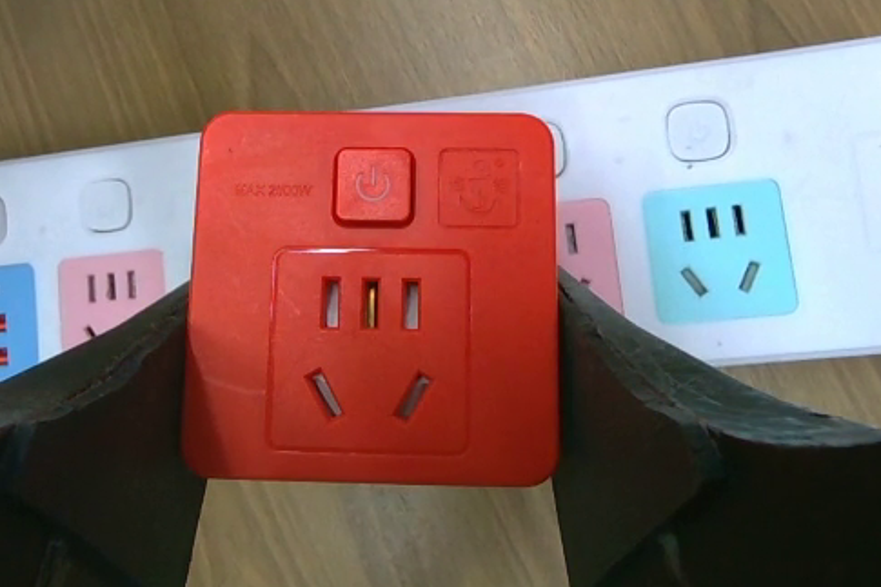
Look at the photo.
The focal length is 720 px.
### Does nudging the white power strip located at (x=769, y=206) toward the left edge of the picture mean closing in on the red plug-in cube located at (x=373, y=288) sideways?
yes

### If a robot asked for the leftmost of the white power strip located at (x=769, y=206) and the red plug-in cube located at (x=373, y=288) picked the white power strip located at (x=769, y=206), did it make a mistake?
yes

